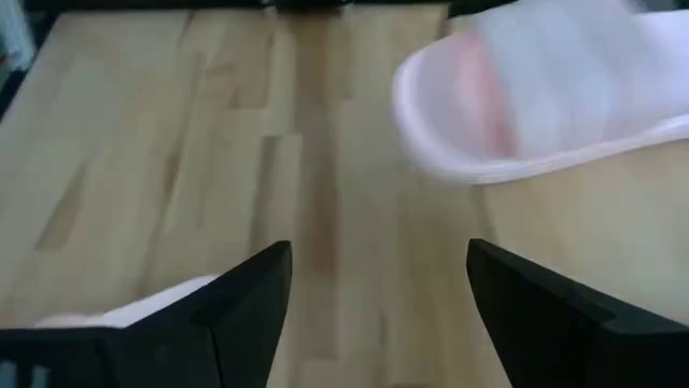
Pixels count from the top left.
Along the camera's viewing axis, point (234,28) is 48 cm out.
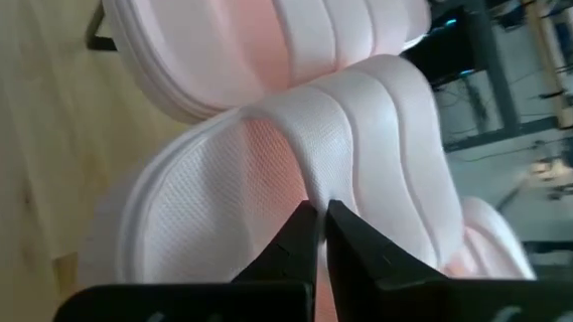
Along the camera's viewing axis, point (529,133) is 253 cm out.
